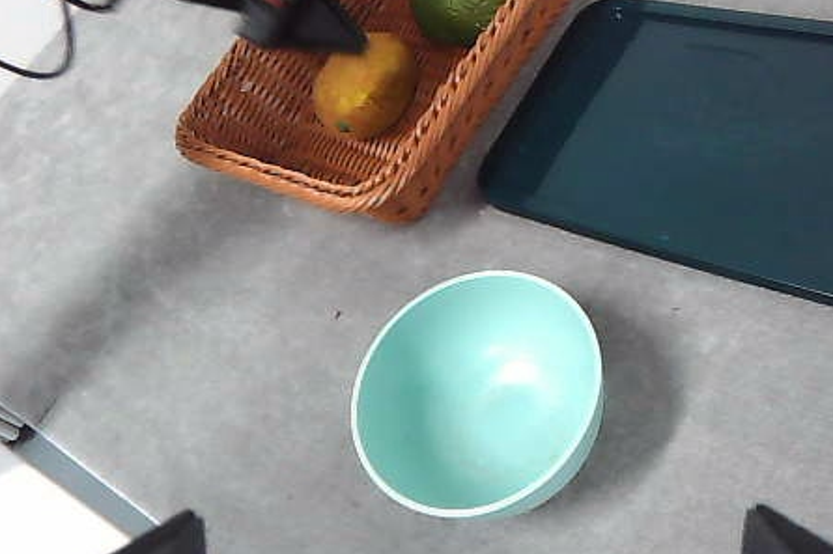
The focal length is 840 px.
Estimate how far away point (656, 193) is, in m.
0.451
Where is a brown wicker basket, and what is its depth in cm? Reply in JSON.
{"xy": [249, 125], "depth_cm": 56.8}
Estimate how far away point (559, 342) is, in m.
0.403
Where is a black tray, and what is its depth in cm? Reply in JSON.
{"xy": [830, 163], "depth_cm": 42.1}
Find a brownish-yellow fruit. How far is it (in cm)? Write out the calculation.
Position in the image: (361, 88)
Endpoints: (326, 126), (406, 45)
Span in the image = sqrt((406 - 326)^2 + (126 - 45)^2) = 114 px
Real span: about 7.2 cm
Distance = focal length * real span / span in the image = 840 * 7.2 / 114 = 53.1 cm
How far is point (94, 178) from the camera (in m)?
0.655
